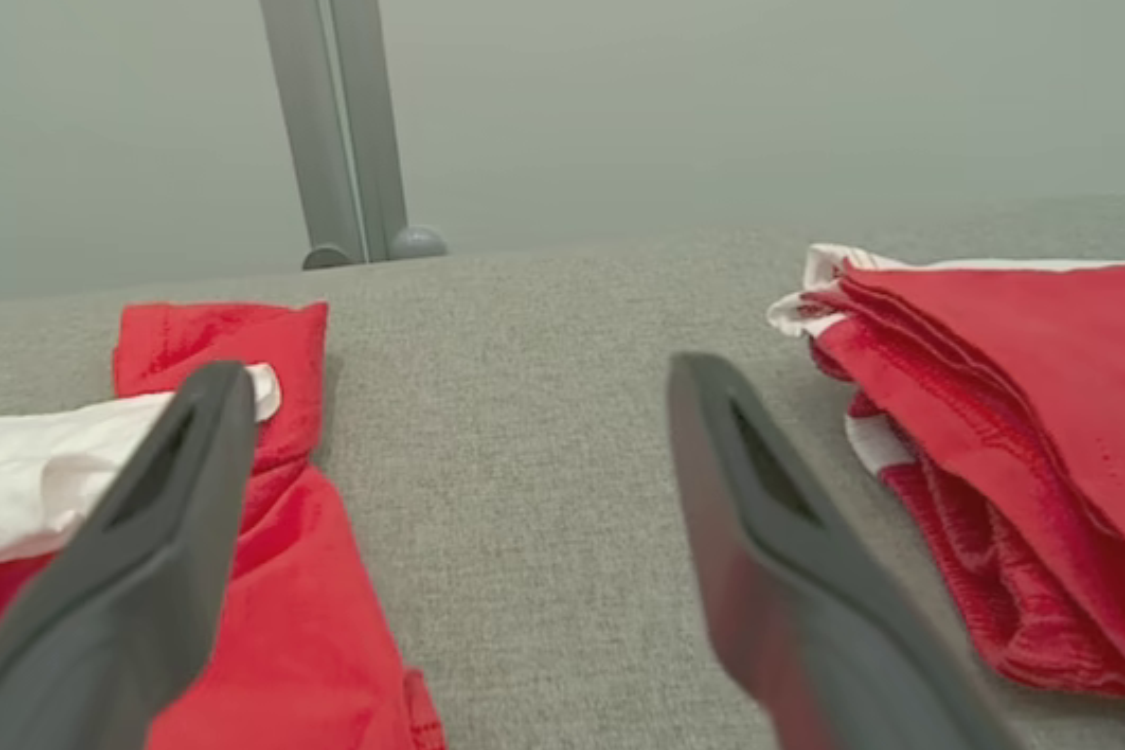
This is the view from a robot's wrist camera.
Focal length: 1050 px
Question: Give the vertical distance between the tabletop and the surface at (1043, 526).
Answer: 3.8 cm

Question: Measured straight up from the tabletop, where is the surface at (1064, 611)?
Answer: 2.6 cm

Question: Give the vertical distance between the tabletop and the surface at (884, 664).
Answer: 13.8 cm

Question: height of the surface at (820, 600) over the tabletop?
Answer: 13.8 cm

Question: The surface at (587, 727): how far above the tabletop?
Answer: 0.0 cm

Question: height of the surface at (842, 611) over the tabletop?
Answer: 13.8 cm

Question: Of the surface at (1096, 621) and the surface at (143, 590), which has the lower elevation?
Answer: the surface at (1096, 621)

